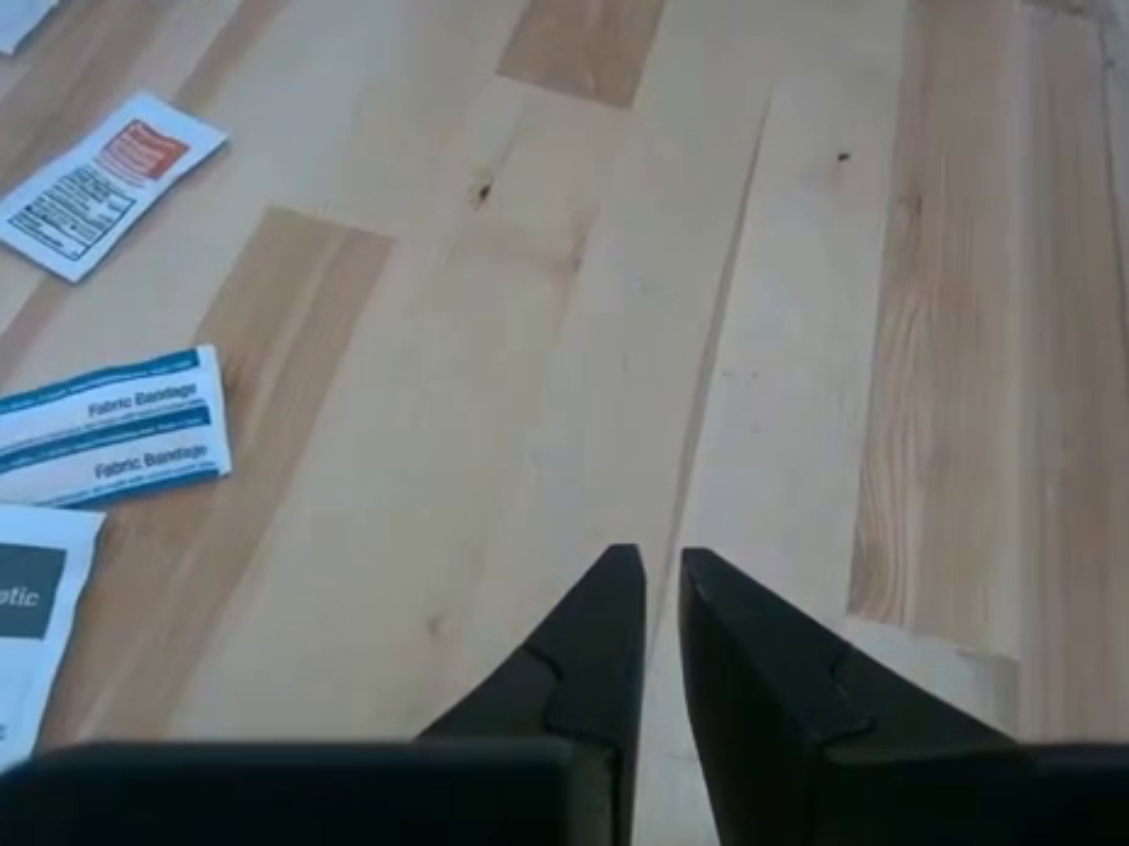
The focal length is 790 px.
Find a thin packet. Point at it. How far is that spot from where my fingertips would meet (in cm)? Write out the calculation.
Where the fingertips would meet: pixel (662, 577), depth ≈ 10.9 cm
Thin packet: pixel (67, 215), depth ≈ 21.5 cm
Ahead = object depth − fingertip depth = 21.5 − 10.9 = 10.6 cm
Right of the fingertips ≈ -15.2 cm
Down from the fingertips ≈ -8.1 cm
Straight-line distance = √(ahead² + right² + down²) = √(10.6² + (-15.2)² + (-8.1)²) = 20.2 cm
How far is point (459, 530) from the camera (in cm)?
18.8
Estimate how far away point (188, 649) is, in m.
0.169
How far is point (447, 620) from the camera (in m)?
0.178
